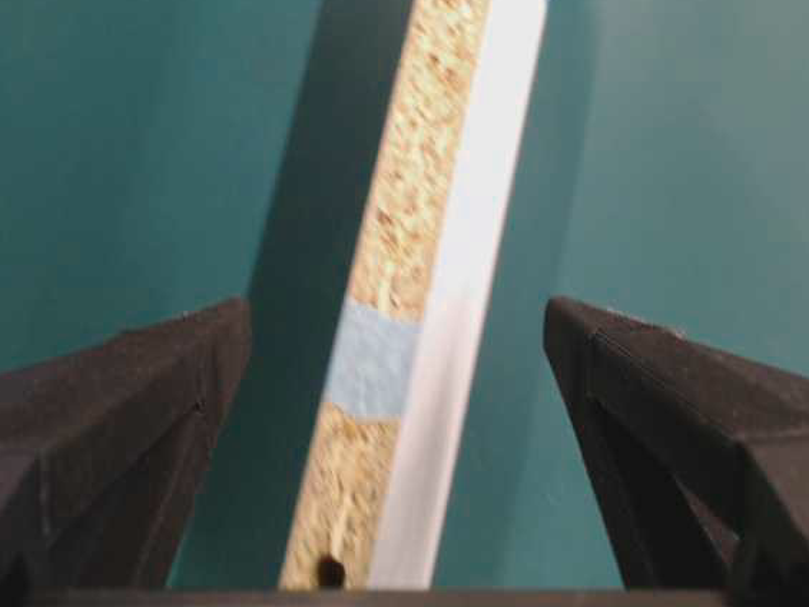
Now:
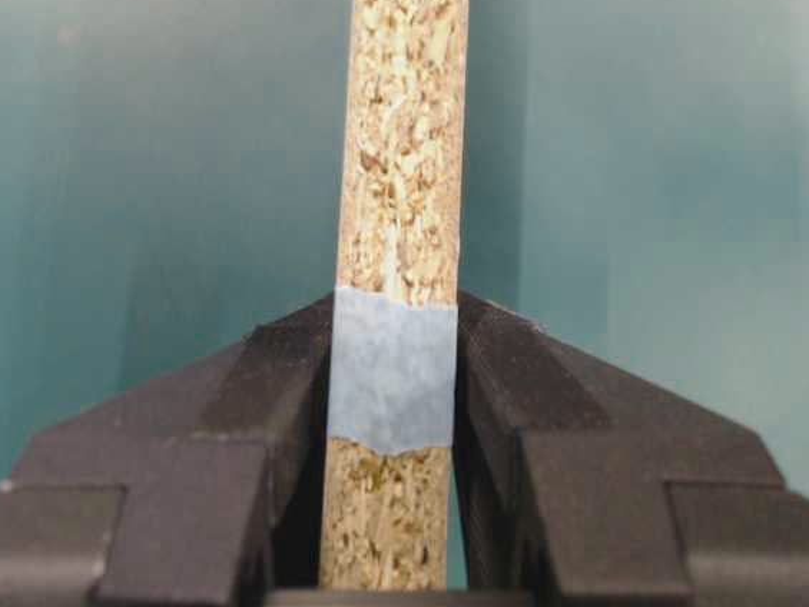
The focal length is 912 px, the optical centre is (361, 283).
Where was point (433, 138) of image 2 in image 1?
moved
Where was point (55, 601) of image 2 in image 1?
out of view
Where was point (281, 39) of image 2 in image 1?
out of view
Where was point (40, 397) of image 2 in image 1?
out of view
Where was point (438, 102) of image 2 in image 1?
moved
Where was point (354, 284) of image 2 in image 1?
moved
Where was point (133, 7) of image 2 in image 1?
out of view
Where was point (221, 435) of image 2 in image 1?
on the gripper
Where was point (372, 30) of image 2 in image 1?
moved
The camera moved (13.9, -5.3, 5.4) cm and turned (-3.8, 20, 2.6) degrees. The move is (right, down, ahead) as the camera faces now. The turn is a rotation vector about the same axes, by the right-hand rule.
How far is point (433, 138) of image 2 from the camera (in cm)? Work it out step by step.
Same point in image 1: it moved, so can't triangulate
Estimated depth ≈ 11.2 cm
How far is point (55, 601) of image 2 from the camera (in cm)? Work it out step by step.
Same point in image 1: out of view, so can't triangulate
Estimated depth ≈ 6.2 cm
